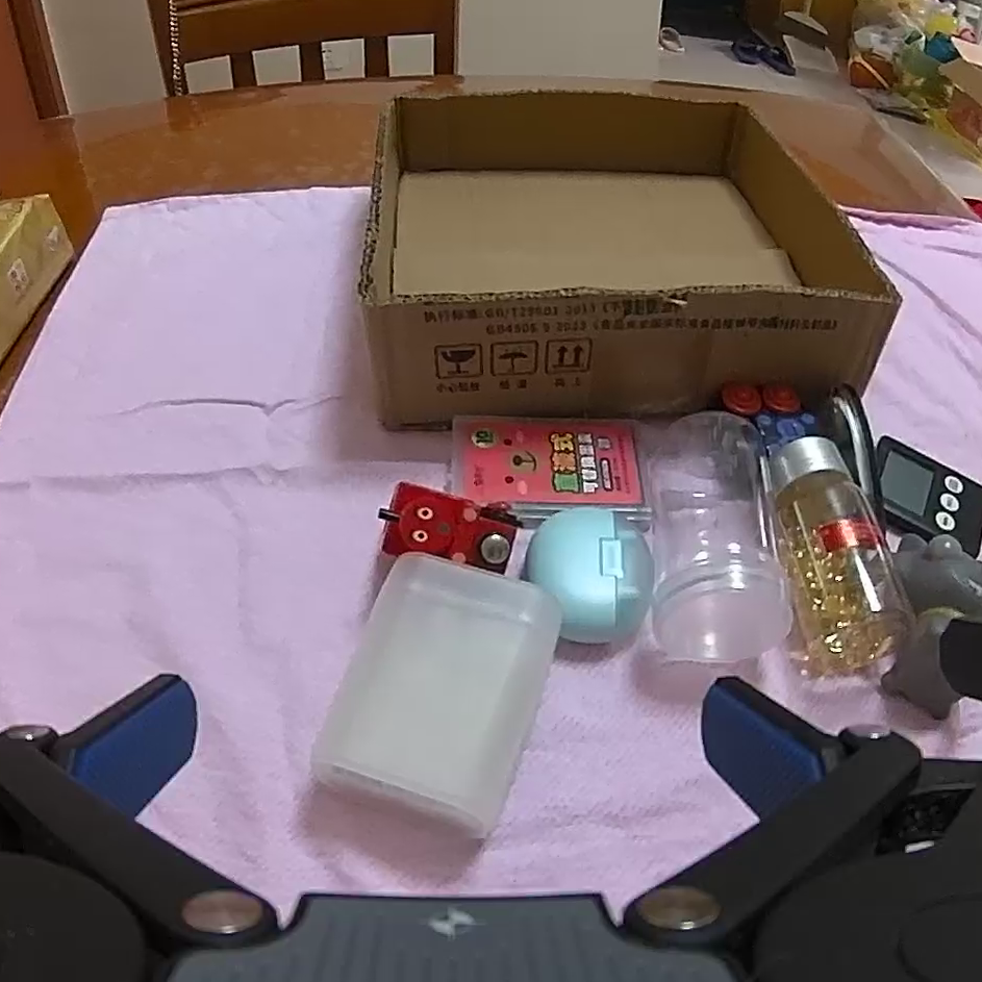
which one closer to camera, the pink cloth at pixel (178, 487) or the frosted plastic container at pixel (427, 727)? the frosted plastic container
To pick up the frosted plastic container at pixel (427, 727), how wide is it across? 6.3 centimetres
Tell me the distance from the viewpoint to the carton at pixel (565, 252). 44.3 centimetres
